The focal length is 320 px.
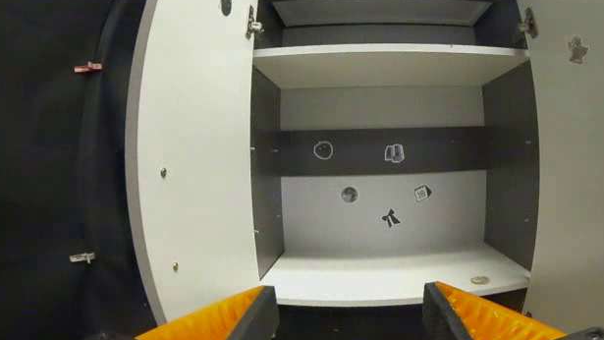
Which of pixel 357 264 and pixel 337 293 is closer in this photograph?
pixel 337 293

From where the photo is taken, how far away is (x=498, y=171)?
599mm

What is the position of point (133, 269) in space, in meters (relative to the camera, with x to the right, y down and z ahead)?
(-0.577, 0.386, 0.903)

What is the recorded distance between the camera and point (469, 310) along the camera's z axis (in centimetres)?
10.7

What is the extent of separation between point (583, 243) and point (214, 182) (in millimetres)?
480

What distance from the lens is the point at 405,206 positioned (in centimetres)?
71.6

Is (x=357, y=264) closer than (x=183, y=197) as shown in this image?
No

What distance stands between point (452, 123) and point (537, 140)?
28.1 cm

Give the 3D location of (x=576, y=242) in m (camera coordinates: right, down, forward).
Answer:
(0.359, 0.125, 0.294)

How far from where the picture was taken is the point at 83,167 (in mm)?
877

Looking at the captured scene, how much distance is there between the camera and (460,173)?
0.689 meters

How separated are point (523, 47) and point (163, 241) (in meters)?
0.618

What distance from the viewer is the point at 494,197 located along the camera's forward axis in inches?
24.48

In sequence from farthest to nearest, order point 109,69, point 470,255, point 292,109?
point 109,69 → point 292,109 → point 470,255

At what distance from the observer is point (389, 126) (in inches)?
28.04

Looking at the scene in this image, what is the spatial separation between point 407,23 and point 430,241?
61.1cm

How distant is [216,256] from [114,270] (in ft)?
2.661

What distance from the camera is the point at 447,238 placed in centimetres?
70.3

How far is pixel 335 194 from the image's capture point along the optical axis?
742 millimetres

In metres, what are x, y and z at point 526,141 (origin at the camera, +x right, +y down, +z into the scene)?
(0.402, -0.049, 0.459)

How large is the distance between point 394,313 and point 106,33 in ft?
4.595

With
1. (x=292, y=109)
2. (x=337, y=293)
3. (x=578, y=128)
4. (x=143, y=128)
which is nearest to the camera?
(x=143, y=128)

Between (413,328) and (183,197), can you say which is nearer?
(183,197)
